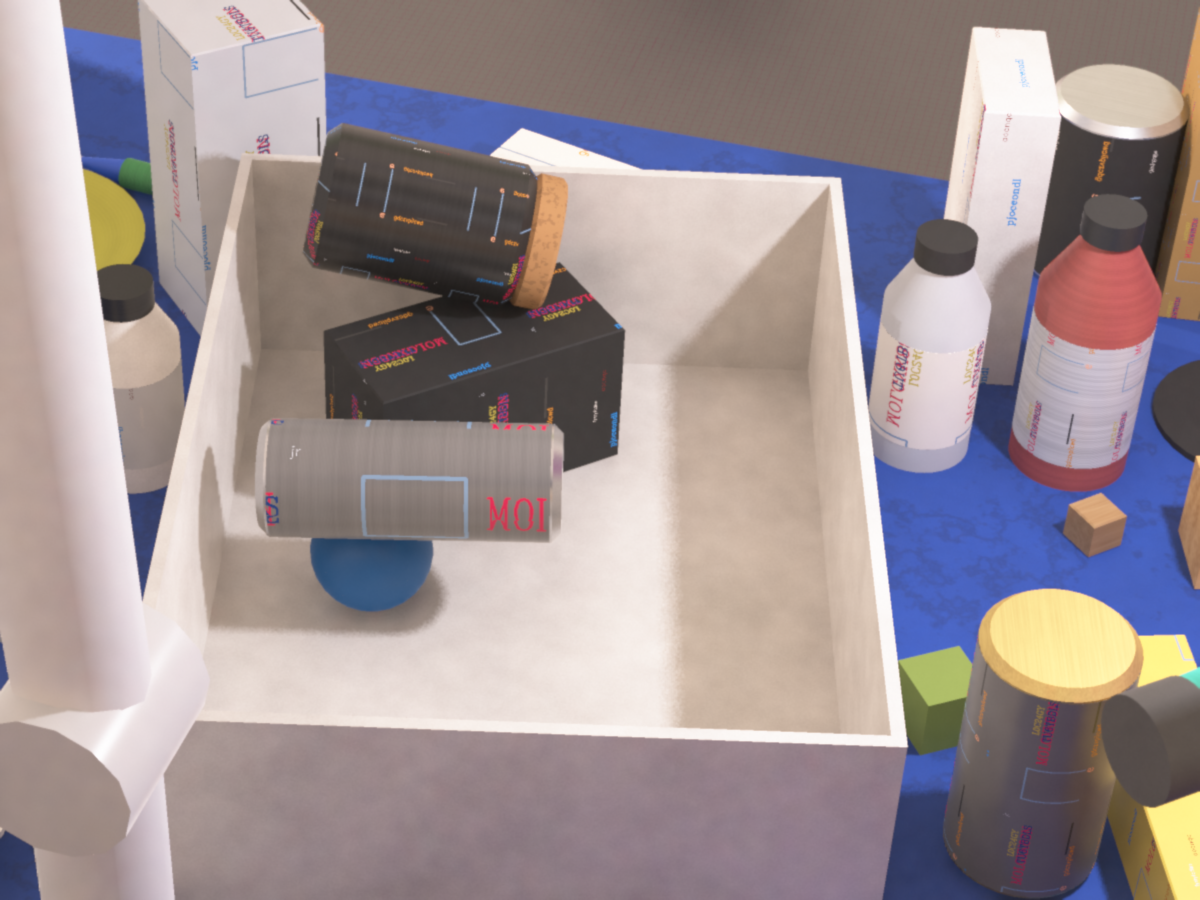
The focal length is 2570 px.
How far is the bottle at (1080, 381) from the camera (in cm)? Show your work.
Physical size ~ 15.5 cm
Opposite edges: (1058, 489), (1119, 195)
Size in pixels = sqrt((1119 - 1058)**2 + (489 - 195)**2) = 300 px
Depth = focal length * physical size / size in pixels = 2570 * 15.5 / 300 = 132.8 cm
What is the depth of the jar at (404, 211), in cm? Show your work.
Physical size ~ 11.7 cm
Opposite edges: (314, 192), (559, 245)
Size in pixels = sqrt((559 - 314)**2 + (245 - 192)**2) = 251 px
Depth = focal length * physical size / size in pixels = 2570 * 11.7 / 251 = 119.8 cm
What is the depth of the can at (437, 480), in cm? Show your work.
Physical size ~ 13.4 cm
Opposite edges: (255, 477), (562, 483)
Size in pixels = sqrt((562 - 255)**2 + (483 - 477)**2) = 307 px
Depth = focal length * physical size / size in pixels = 2570 * 13.4 / 307 = 112.2 cm
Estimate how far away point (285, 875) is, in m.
1.028
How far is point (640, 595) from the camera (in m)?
1.216
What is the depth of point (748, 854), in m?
1.018
